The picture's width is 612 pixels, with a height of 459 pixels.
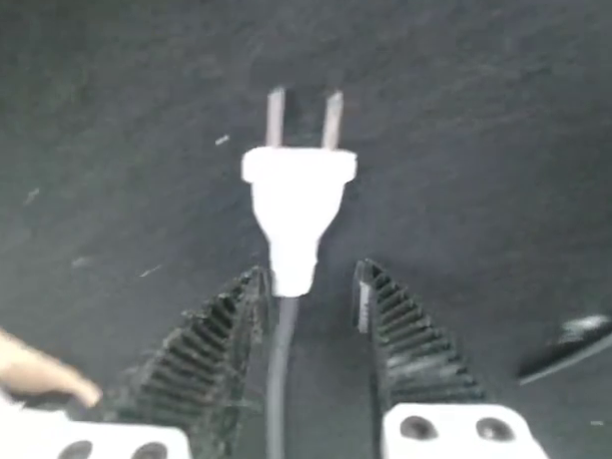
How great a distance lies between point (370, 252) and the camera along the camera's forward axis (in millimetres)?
126

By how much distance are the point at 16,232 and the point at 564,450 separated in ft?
0.631

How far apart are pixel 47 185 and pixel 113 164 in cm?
1.9

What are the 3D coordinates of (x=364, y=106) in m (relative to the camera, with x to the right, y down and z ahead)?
(0.014, -0.029, 0.107)

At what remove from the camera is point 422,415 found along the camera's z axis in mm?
77

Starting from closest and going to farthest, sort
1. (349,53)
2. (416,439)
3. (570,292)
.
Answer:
(416,439) < (349,53) < (570,292)

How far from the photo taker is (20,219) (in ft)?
0.405

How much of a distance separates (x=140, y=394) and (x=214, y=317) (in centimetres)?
2.6

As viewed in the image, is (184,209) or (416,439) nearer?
(416,439)

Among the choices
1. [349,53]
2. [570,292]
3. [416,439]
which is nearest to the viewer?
[416,439]

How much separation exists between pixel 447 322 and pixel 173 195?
0.087 meters

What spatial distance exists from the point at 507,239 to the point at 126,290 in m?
0.108

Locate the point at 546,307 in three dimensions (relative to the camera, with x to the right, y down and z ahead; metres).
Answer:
(0.070, 0.023, 0.133)

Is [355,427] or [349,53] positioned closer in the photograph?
[349,53]

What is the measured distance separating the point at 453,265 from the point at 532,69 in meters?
0.053

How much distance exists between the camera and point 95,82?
10.6cm

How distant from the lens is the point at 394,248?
12.5 centimetres

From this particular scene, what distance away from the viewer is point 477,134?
109mm

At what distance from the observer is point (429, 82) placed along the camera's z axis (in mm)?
104

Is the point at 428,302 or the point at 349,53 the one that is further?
the point at 428,302

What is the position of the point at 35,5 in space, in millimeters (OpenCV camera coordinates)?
(-59, -49, 98)

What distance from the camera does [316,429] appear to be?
0.161 m

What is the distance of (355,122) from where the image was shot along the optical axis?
109 mm
